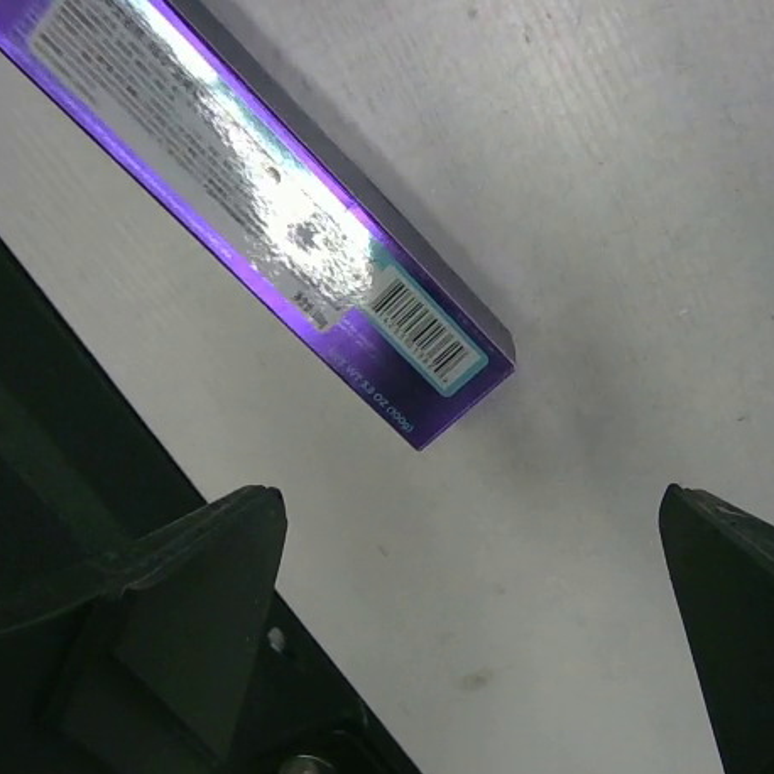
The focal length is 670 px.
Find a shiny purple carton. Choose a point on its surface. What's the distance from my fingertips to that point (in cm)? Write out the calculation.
Where the fingertips would meet: at (460, 487), depth ≈ 14.9 cm
Shiny purple carton: at (257, 220), depth ≈ 20.9 cm
Forward = object depth - fingertip depth = 20.9 - 14.9 = 6.0 cm
Right of the fingertips ≈ -6.5 cm
Down from the fingertips ≈ -7.6 cm
Total distance = √(forward² + right² + down²) = √(6.0² + (-6.5)² + (-7.6)²) = 11.7 cm
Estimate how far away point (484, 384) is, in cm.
22.7
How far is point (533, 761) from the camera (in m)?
0.350
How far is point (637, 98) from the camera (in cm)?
22.9
